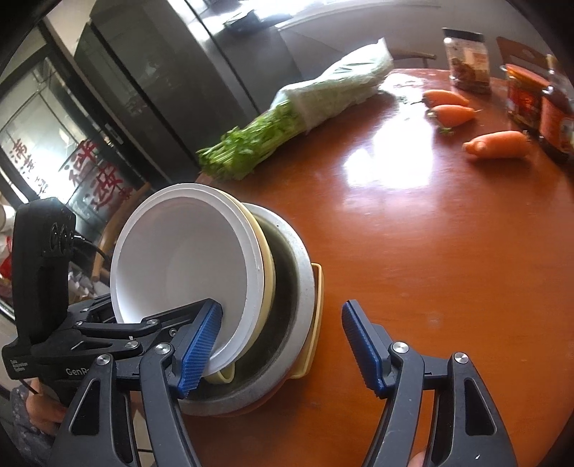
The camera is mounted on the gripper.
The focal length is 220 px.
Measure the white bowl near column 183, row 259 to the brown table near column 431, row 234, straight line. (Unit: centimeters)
18.7 cm
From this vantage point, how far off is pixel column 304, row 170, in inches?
10.3 in
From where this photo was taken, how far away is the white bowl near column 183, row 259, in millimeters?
139 mm
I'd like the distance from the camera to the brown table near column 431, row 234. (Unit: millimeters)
148 mm
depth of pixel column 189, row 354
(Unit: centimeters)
7.3 cm
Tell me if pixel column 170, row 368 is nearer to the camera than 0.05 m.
no
